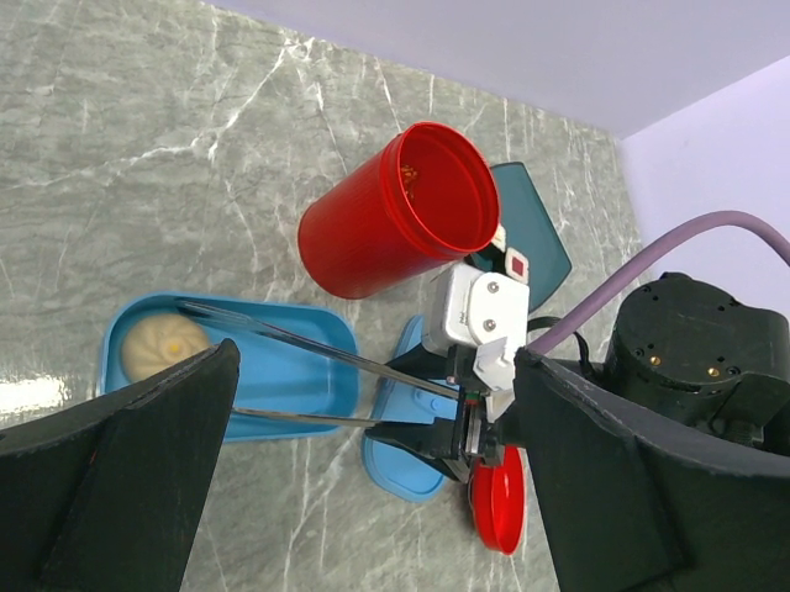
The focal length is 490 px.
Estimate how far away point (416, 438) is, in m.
0.307
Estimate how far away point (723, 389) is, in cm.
20.0
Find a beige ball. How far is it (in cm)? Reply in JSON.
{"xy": [163, 339], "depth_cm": 32.6}
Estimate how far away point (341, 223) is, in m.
0.394
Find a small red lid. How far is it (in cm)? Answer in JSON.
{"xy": [509, 502], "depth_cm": 51.8}
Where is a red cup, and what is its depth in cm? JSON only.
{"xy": [383, 228], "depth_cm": 35.7}
